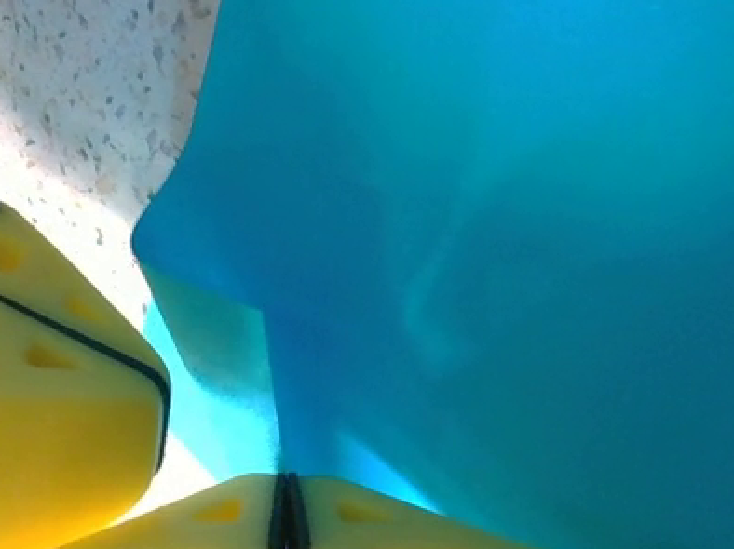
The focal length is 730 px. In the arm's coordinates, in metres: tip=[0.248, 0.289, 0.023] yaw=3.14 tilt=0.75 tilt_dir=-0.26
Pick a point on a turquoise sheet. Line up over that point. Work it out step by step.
Turquoise sheet: at (503, 239)
Going straight down, the gripper lands at: (361, 456)
Gap right in the picture: about 0.020 m
Gap up in the picture: about 0.036 m
Picture right, in the arm's axes = (cos(yaw), sin(yaw)) = (cos(3.14), sin(3.14)) = (-1.000, 0.002)
Picture up, in the arm's axes = (-sin(yaw), cos(yaw)) = (-0.002, -1.000)
Move = gap right * picture right + gap up * picture up = 0.020 * (-1.000, 0.002) + 0.036 * (-0.002, -1.000) = (-0.020, -0.036) m
Goal = tip + move = (0.248, 0.289) + (-0.020, -0.036) = (0.228, 0.253) m
Distance to move = sqrt((-0.020)^2 + (-0.036)^2) = 0.041 m
Lined up before the move (within 0.02 m)? 0.041 >= 0.02, so no
